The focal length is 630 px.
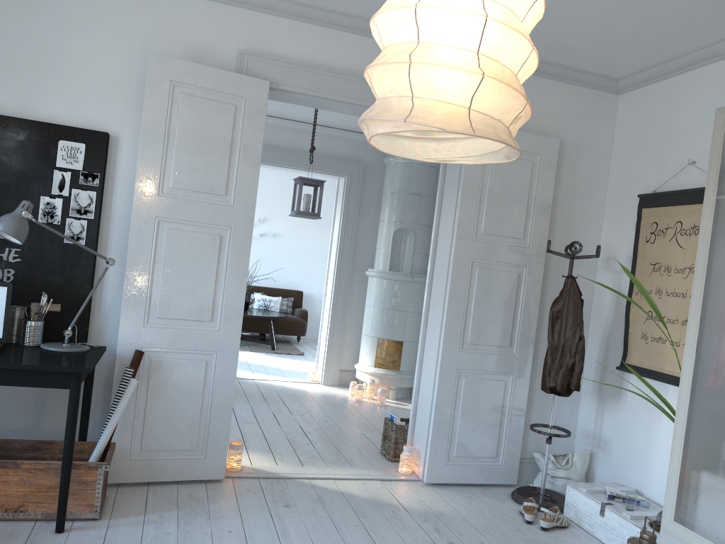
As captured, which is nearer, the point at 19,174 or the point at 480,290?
the point at 19,174

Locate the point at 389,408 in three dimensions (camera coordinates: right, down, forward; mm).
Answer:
(269, 1231, 6193)

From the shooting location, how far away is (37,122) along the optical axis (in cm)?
331

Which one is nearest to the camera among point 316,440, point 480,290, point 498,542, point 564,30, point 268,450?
point 498,542

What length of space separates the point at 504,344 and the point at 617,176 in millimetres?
1403

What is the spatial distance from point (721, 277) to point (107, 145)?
456cm

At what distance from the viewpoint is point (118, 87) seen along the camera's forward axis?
346 centimetres

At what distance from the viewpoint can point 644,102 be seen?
13.5 ft

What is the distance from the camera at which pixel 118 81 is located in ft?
11.3

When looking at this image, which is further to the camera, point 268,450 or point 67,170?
point 268,450

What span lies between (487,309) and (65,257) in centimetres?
253

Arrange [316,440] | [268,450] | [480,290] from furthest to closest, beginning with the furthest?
[316,440]
[268,450]
[480,290]

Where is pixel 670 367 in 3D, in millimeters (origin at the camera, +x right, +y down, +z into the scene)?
(1785, 489, 3634)

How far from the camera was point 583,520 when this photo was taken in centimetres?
363

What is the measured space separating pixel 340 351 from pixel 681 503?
3602 mm

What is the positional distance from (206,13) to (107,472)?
256cm

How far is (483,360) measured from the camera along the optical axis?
4.10 meters

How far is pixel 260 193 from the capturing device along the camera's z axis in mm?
10644

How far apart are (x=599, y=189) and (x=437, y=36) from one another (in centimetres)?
361

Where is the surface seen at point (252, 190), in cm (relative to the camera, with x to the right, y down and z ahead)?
(-63, -54, 362)

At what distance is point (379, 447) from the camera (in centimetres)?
479

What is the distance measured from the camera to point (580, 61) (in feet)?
13.2
